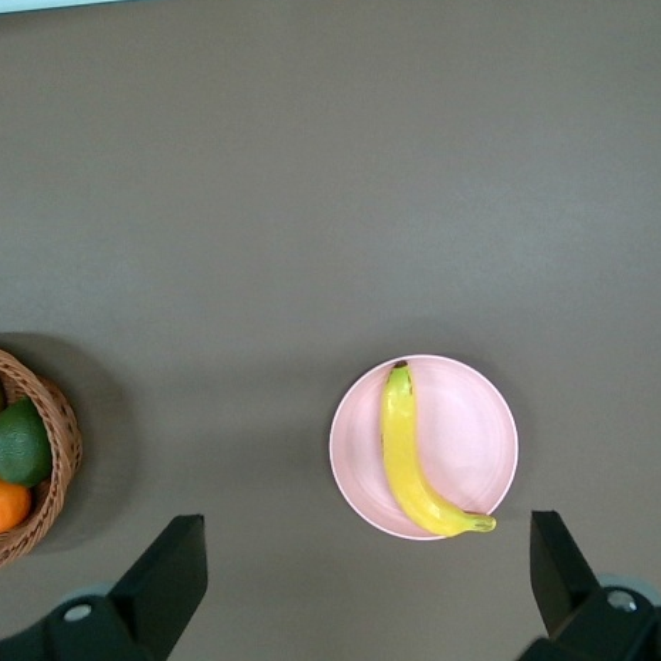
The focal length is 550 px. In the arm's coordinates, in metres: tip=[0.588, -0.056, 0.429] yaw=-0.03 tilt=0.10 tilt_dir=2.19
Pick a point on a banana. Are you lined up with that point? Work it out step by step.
Banana: pixel (412, 455)
Going straight down, the gripper lands at: (414, 362)
Offset right in the picture ≈ -0.002 m
Offset up in the picture ≈ -0.094 m
Picture right, in the arm's axes = (cos(yaw), sin(yaw)) = (cos(-0.03), sin(-0.03)) = (1.000, -0.030)
Picture up, in the arm's axes = (-sin(yaw), cos(yaw)) = (0.030, 1.000)
Move = offset right × picture right + offset up × picture up = -0.002 × (1.000, -0.030) + (-0.094) × (0.030, 1.000) = (-0.005, -0.094) m
Target = tip + move = (0.588, -0.056) + (-0.005, -0.094) = (0.583, -0.150) m
Length of the move = √((-0.005)² + (-0.094)²) = 0.094 m
Lined up (within 0.02 m)? 0.094 ≥ 0.02, so no
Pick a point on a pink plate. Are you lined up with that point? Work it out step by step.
Pink plate: pixel (478, 434)
Going straight down, the gripper lands at: (414, 362)
Offset right in the picture ≈ 0.067 m
Offset up in the picture ≈ -0.079 m
Picture right, in the arm's axes = (cos(yaw), sin(yaw)) = (cos(-0.03), sin(-0.03)) = (1.000, -0.030)
Picture up, in the arm's axes = (-sin(yaw), cos(yaw)) = (0.030, 1.000)
Move = offset right × picture right + offset up × picture up = 0.067 × (1.000, -0.030) + (-0.079) × (0.030, 1.000) = (0.065, -0.081) m
Target = tip + move = (0.588, -0.056) + (0.065, -0.081) = (0.653, -0.137) m
Length of the move = √(0.065² + (-0.081)²) = 0.104 m
Lined up (within 0.02 m)? 0.104 ≥ 0.02, so no
